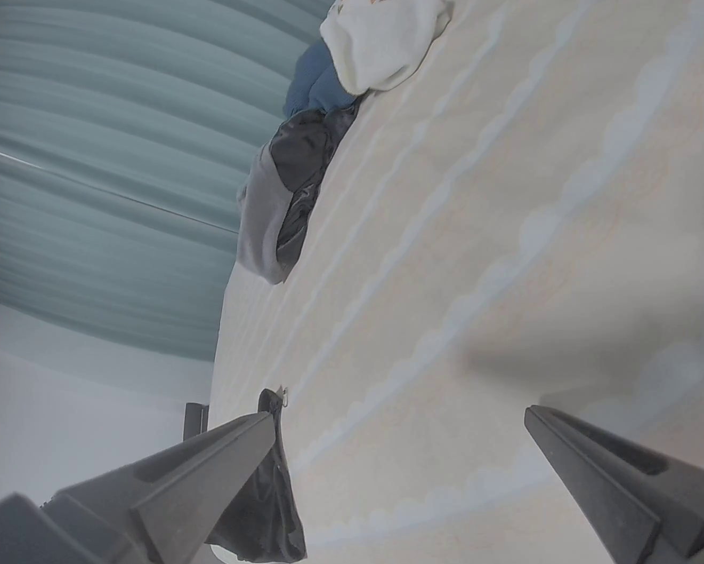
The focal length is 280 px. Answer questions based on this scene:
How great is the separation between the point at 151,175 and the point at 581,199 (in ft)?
6.329

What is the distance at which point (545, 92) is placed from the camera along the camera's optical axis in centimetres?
10.7

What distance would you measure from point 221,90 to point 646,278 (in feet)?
5.521

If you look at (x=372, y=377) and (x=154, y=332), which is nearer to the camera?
(x=372, y=377)

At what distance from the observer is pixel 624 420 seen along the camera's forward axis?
5.7 centimetres

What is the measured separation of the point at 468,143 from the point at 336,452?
249mm

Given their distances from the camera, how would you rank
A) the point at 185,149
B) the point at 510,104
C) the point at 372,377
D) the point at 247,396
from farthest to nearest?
the point at 185,149 → the point at 247,396 → the point at 372,377 → the point at 510,104

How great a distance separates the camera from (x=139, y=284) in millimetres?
1857

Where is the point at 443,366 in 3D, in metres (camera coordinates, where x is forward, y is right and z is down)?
(0.135, 0.047, 0.045)

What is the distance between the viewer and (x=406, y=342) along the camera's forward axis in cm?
16.5

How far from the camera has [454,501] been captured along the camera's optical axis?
103 millimetres

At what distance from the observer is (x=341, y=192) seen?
33.0 centimetres

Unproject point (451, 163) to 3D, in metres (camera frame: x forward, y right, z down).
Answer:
(0.166, 0.064, -0.079)

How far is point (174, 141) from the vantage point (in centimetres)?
130.7

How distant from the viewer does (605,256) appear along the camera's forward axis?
0.076 meters

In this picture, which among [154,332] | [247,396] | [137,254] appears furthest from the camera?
[154,332]

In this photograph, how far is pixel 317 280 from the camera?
322 mm

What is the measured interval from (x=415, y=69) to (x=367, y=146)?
0.336ft

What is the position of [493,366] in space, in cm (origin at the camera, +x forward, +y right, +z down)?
(11.0, 6.2, 3.8)

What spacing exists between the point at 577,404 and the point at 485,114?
168mm

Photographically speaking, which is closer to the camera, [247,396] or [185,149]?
[247,396]

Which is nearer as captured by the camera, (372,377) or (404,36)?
(372,377)

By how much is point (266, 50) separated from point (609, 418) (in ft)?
5.428
